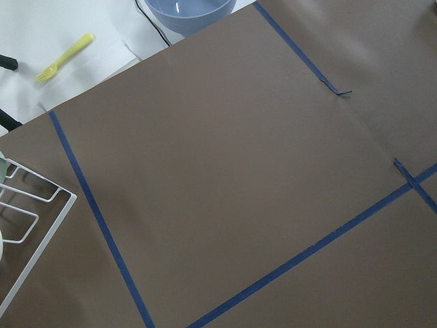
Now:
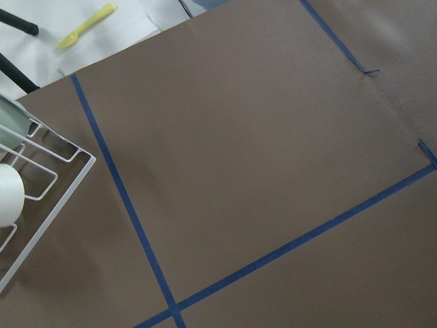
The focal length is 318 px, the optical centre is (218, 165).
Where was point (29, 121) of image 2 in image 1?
[7, 164]
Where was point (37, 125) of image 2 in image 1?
[15, 166]
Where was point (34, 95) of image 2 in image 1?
[13, 134]
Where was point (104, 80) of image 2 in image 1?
[81, 116]
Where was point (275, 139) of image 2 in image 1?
[253, 166]
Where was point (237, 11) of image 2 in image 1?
[210, 39]
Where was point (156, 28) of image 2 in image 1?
[134, 57]
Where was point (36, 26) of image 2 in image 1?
[15, 60]
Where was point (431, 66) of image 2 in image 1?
[402, 84]
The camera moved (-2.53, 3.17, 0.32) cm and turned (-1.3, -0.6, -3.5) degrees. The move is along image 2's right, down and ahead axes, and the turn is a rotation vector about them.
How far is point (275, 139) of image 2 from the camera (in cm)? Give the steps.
In image 1: (253, 166)
Lens distortion: small
Corrected for the turn = (253, 166) rotated by (1.3, 0.6, 3.5) degrees = (256, 161)
Disparity in y = 161 - 139 = 22 px
Pixels from centre = 161 - 165 = -4 px
Depth = (focal length * move down - pixels from centre * move ahead) / disparity = (318 * 3.17 - (-4) * 0.32) / 22 = (1008.06 - (-1.28)) / 22 = 1009.34 / 22 = 45.9 cm
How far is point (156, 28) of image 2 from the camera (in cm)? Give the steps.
In image 1: (134, 57)
Lens distortion: small
Corrected for the turn = (134, 57) rotated by (1.3, 0.6, 3.5) degrees = (144, 44)
Disparity in y = 44 - 28 = 16 px
Pixels from centre = 44 - 165 = -121 px
Depth = (focal length * move down - pixels from centre * move ahead) / disparity = (318 * 3.17 - (-121) * 0.32) / 16 = (1008.06 - (-38.72)) / 16 = 1046.78 / 16 = 65.4 cm
